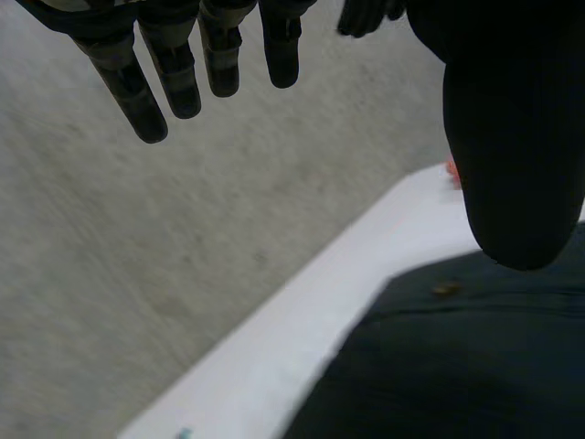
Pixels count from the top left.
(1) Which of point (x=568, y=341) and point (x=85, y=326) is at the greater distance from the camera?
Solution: point (x=85, y=326)
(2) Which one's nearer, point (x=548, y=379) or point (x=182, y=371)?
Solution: point (x=548, y=379)
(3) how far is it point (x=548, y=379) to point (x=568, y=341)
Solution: ~1.4 in
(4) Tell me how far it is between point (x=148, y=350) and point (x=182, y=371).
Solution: ~2.6 in
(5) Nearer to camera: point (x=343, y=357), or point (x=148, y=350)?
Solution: point (x=343, y=357)
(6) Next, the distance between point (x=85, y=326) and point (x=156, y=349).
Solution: ~4.4 in
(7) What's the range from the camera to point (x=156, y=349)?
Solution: ~22.6 in
